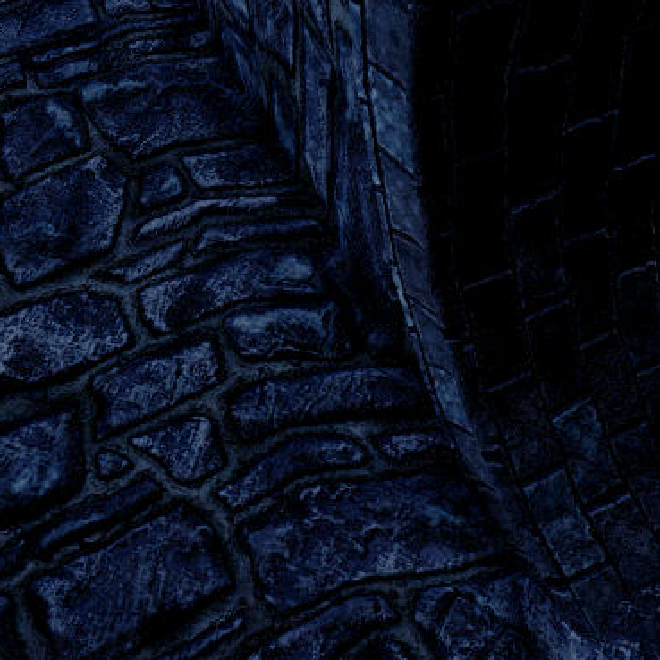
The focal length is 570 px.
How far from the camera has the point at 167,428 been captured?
2171 mm

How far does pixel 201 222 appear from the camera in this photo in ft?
8.43

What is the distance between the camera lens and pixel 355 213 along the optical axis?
2.21 m

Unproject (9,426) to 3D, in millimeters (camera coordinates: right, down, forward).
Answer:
(-1187, 372, 2189)

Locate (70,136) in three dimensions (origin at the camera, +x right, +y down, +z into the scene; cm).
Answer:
(-118, -87, 280)

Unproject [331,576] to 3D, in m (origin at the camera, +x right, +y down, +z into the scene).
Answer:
(0.01, 0.86, 1.92)

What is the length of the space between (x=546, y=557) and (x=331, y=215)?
5.02ft

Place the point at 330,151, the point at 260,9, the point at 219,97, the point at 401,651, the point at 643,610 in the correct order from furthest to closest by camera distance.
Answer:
the point at 219,97 → the point at 260,9 → the point at 330,151 → the point at 401,651 → the point at 643,610

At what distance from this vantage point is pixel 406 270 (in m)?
1.72

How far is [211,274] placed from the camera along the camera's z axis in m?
2.46

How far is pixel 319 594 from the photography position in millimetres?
1893

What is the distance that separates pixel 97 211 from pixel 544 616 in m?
2.39

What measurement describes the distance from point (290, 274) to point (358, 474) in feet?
2.90

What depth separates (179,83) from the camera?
2.91m

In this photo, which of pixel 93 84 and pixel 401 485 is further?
pixel 93 84

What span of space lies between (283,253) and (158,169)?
74cm

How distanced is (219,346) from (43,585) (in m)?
1.03

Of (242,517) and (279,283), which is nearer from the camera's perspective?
(242,517)

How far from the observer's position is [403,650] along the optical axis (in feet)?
5.91

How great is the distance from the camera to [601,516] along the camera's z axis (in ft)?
5.70

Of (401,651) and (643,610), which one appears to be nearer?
(643,610)

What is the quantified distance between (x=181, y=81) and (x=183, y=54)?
169 mm

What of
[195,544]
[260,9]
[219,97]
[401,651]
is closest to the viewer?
[401,651]
